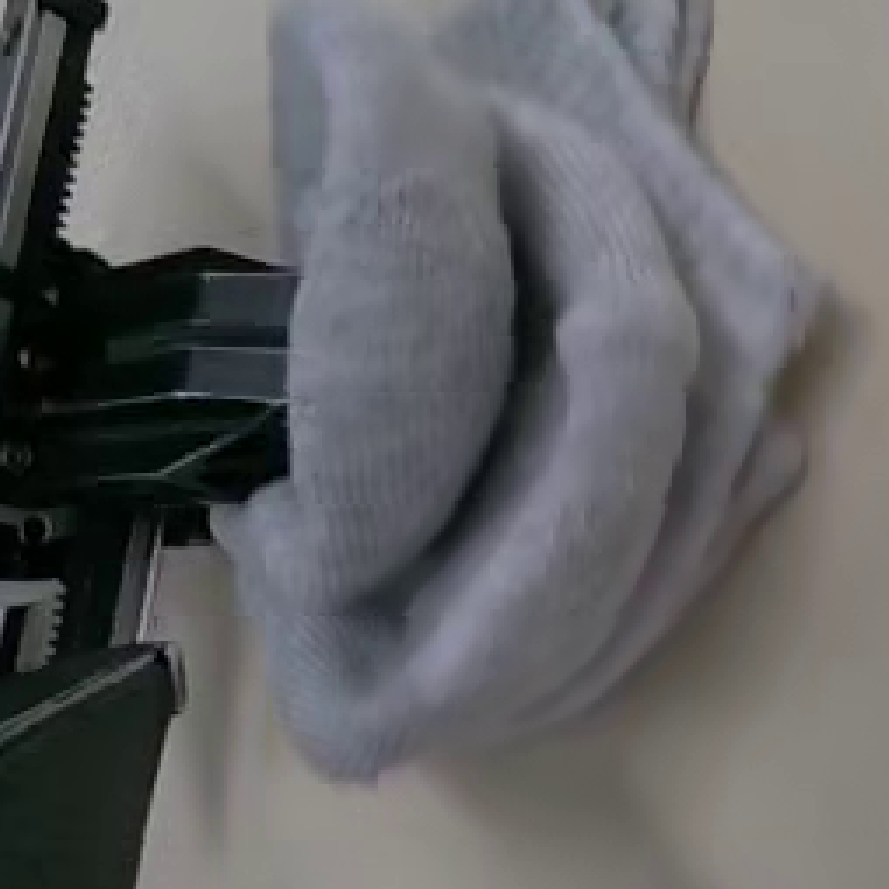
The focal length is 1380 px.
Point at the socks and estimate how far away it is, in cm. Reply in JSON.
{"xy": [498, 488], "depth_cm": 15.0}
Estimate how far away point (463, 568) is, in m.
0.150
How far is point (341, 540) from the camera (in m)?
0.148
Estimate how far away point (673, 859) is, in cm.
15.4
